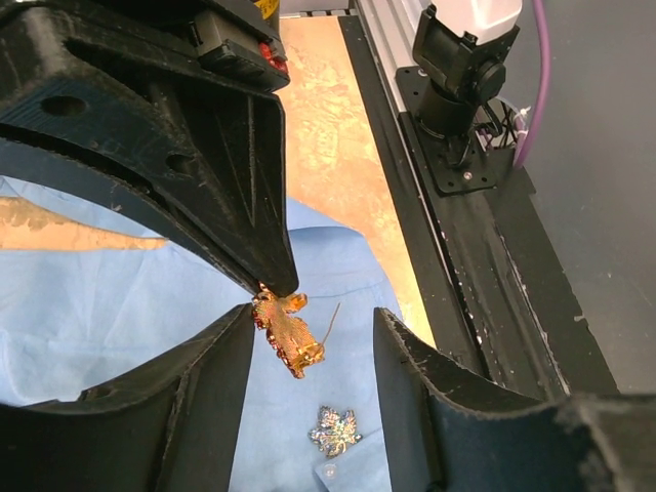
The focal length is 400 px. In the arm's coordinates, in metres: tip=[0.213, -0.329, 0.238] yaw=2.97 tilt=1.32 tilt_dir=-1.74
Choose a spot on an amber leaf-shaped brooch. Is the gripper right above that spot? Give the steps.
Amber leaf-shaped brooch: at (290, 337)
Going straight down, the gripper lands at: (313, 332)
Gap right in the image ≈ -0.009 m
Gap up in the image ≈ -0.006 m
Image right, in the arm's axes = (cos(yaw), sin(yaw)) = (cos(2.97), sin(2.97)) = (-0.985, 0.171)
Image up, in the arm's axes = (-sin(yaw), cos(yaw)) = (-0.171, -0.985)
Move = gap right * image right + gap up * image up = -0.009 * (-0.985, 0.171) + (-0.006) * (-0.171, -0.985) = (0.010, 0.004) m
Goal = tip + move = (0.213, -0.329) + (0.010, 0.004) = (0.223, -0.325) m
Distance to move = sqrt(0.010^2 + 0.004^2) = 0.011 m
Lined up (within 0.02 m)? 0.011 < 0.02, so yes
